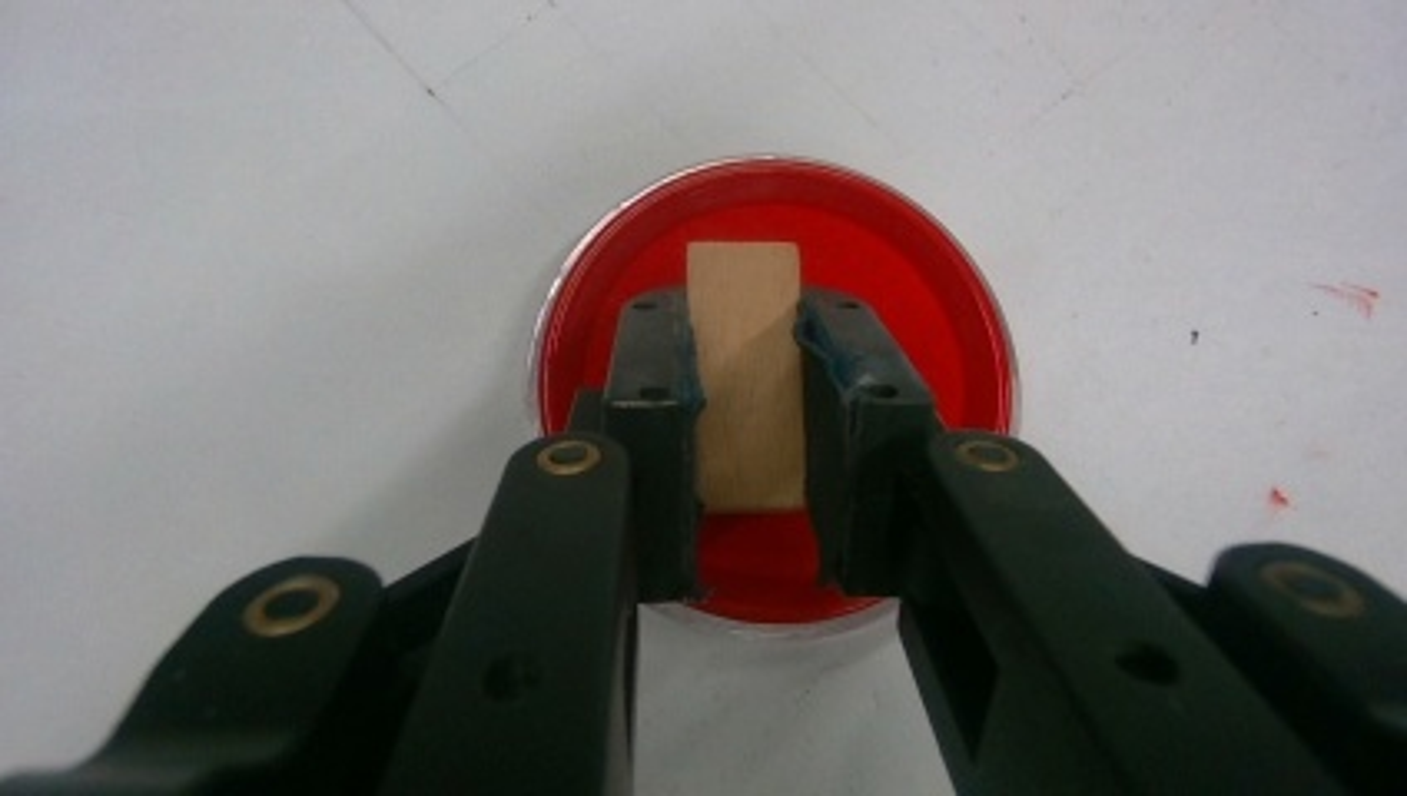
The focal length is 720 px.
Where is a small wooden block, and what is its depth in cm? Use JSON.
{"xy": [744, 273], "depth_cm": 10.4}
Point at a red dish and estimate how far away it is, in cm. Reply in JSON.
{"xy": [881, 257], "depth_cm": 12.2}
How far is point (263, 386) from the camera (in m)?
0.127
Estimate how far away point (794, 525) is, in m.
0.105
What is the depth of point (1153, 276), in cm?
13.6
